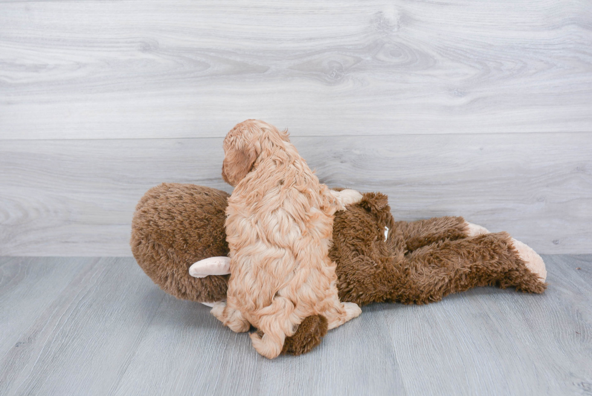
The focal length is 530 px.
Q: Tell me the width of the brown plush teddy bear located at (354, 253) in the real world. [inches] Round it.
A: about 7in
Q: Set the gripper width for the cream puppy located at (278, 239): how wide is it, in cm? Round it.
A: about 16cm
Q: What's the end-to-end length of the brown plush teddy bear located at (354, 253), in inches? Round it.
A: about 21in
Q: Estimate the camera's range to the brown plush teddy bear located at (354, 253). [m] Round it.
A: about 0.67m
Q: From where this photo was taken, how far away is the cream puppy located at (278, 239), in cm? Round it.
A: about 59cm
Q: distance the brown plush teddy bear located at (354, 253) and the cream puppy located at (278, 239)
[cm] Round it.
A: about 13cm
